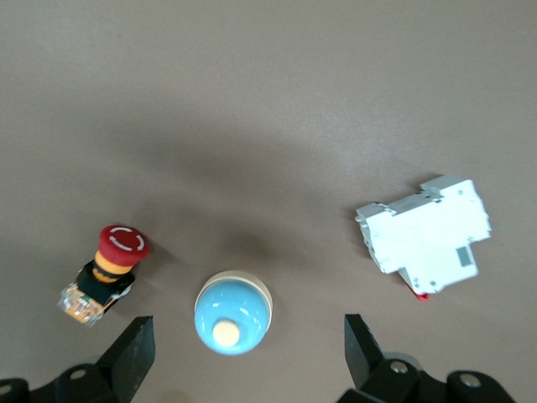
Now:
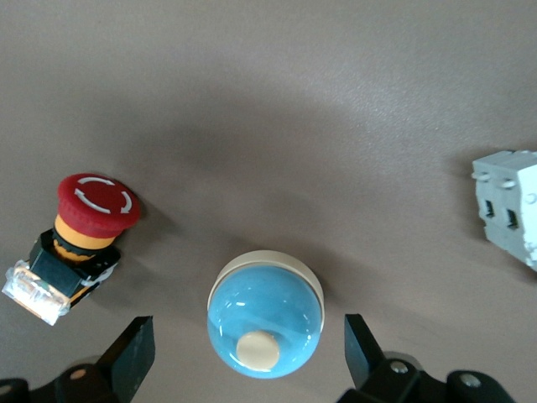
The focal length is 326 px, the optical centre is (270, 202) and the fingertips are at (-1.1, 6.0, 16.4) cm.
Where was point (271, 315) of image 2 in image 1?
[235, 311]
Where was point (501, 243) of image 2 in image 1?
[373, 260]
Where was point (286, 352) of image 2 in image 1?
[245, 335]
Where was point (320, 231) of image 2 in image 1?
[266, 256]
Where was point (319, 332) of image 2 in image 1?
[268, 322]
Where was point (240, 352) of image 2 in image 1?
[215, 336]
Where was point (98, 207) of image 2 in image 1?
[123, 246]
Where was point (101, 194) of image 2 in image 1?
[125, 238]
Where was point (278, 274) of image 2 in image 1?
[240, 285]
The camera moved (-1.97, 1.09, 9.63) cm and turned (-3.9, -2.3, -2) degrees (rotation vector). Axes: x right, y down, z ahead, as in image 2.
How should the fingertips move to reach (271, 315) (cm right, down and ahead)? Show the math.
In image 1: (235, 311)
Lens distortion: small
Corrected for the turn = (235, 311) rotated by (3.9, 2.3, 2) degrees = (245, 285)
Parallax in y = 285 - 315 = -30 px
Pixels from centre = 285 - 202 = 83 px
Depth = (focal length * move down - pixels from centre * move ahead) / parallax = (326 * 1.09 - 83 * 9.63) / (-30) = (355.34 - 799.29) / (-30) = -443.95 / (-30) = 14.8 cm
Right of the camera = (x - centre x) * depth / focal length = (271 - 270) * 14.8 / 326 = 0.0 cm
Down from the camera = (y - centre y) * depth / focal length = (315 - 202) * 14.8 / 326 = 5.1 cm
Offset = (right, down, depth) - fingertips = (0.0, 5.1, 14.8) - (-1.1, 6.0, 16.4) = (1.1, -0.9, -1.6) cm
Between the fingers? maybe
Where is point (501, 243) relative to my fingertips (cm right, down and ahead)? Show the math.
In image 1: (373, 260)
Lens distortion: small
Corrected for the turn = (373, 260) rotated by (3.9, 2.3, 2) degrees = (385, 242)
Parallax in x = 385 - 501 = -116 px
Pixels from centre = 385 - 270 = 115 px
Depth = (focal length * move right - pixels from centre * move ahead) / parallax = (326 * (-1.97) - 115 * 9.63) / (-116) = (-642.22 - 1107.45) / (-116) = -1749.67 / (-116) = 15.1 cm
Right of the camera = (x - centre x) * depth / focal length = (501 - 270) * 15.1 / 326 = 10.7 cm
Down from the camera = (y - centre y) * depth / focal length = (243 - 202) * 15.1 / 326 = 1.9 cm
Offset = (right, down, depth) - fingertips = (10.7, 1.9, 15.1) - (-1.1, 6.0, 16.4) = (11.8, -4.1, -1.3) cm
Between the fingers? no
